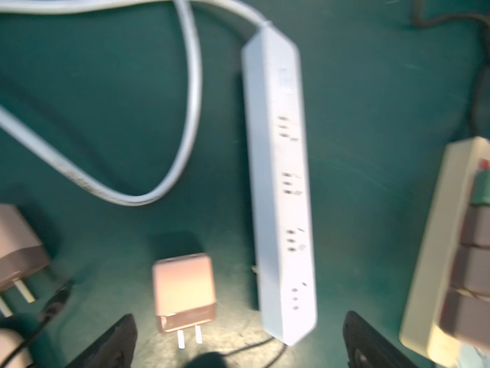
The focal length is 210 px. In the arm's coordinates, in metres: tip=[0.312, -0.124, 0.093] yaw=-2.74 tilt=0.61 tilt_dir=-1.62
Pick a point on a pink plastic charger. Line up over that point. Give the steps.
Pink plastic charger: at (183, 296)
Going straight down, the gripper lands at: (215, 279)
Gap right in the picture ≈ -0.023 m
Gap up in the picture ≈ -0.009 m
Picture right, in the arm's axes = (cos(yaw), sin(yaw)) = (cos(-2.74), sin(-2.74)) = (-0.920, -0.391)
Picture up, in the arm's axes = (-sin(yaw), cos(yaw)) = (0.391, -0.920)
Move = gap right × picture right + gap up × picture up = -0.023 × (-0.920, -0.391) + (-0.009) × (0.391, -0.920) = (0.018, 0.017) m
New position = tip + move = (0.312, -0.124) + (0.018, 0.017) = (0.330, -0.107) m
Distance to move = √(0.018² + 0.017²) = 0.025 m
Lined up to begin with (within 0.02 m)? 0.025 ≥ 0.02, so no
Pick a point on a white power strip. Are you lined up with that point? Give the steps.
White power strip: at (279, 207)
Going straight down, the gripper lands at: (215, 279)
Gap right in the picture ≈ 0.047 m
Gap up in the picture ≈ 0.050 m
Picture right, in the arm's axes = (cos(yaw), sin(yaw)) = (cos(-2.74), sin(-2.74)) = (-0.920, -0.391)
Picture up, in the arm's axes = (-sin(yaw), cos(yaw)) = (0.391, -0.920)
Move = gap right × picture right + gap up × picture up = 0.047 × (-0.920, -0.391) + 0.050 × (0.391, -0.920) = (-0.024, -0.064) m
New position = tip + move = (0.312, -0.124) + (-0.024, -0.064) = (0.288, -0.188) m
Distance to move = √((-0.024)² + (-0.064)²) = 0.068 m
Lined up (within 0.02 m)? 0.068 ≥ 0.02, so no
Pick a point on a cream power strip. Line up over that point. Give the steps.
Cream power strip: at (436, 255)
Going straight down, the gripper lands at: (215, 279)
Gap right in the picture ≈ 0.249 m
Gap up in the picture ≈ 0.002 m
Picture right, in the arm's axes = (cos(yaw), sin(yaw)) = (cos(-2.74), sin(-2.74)) = (-0.920, -0.391)
Picture up, in the arm's axes = (-sin(yaw), cos(yaw)) = (0.391, -0.920)
Move = gap right × picture right + gap up × picture up = 0.249 × (-0.920, -0.391) + 0.002 × (0.391, -0.920) = (-0.228, -0.099) m
New position = tip + move = (0.312, -0.124) + (-0.228, -0.099) = (0.084, -0.223) m
Distance to move = √((-0.228)² + (-0.099)²) = 0.249 m
Lined up to begin with (within 0.02 m)? 0.249 ≥ 0.02, so no
